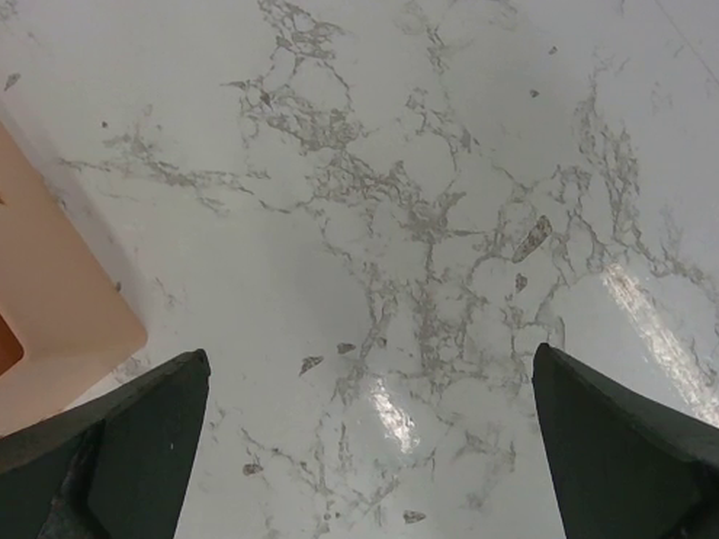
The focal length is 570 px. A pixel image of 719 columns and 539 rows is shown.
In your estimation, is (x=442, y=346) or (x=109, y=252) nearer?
(x=442, y=346)

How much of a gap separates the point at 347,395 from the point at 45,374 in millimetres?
135

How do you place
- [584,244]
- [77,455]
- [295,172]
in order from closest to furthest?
[77,455] → [584,244] → [295,172]

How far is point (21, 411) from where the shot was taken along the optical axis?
26.4 centimetres

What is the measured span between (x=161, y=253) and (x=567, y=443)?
0.24 m

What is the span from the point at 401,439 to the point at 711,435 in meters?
0.20

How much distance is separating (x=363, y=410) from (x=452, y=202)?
11.2 cm

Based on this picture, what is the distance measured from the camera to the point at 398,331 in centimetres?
28.2

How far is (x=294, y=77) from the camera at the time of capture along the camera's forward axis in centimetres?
29.7

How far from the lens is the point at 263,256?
11.59 inches

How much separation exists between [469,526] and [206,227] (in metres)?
0.20

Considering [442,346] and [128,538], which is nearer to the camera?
[128,538]

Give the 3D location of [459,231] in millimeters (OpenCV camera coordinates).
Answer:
(49, -18, 280)

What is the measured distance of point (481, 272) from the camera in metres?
0.28

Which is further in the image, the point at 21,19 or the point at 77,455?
the point at 21,19

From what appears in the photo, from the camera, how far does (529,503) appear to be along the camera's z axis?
0.880 ft

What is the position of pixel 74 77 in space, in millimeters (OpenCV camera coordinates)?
(-155, -104, 316)

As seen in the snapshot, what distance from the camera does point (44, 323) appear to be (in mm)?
232

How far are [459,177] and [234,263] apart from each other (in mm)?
122

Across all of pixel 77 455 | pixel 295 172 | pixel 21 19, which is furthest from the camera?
pixel 21 19

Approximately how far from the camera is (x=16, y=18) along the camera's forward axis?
1.058ft

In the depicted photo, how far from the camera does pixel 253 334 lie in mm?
293

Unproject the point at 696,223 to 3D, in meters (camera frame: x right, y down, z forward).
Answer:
(0.159, -0.022, 0.263)
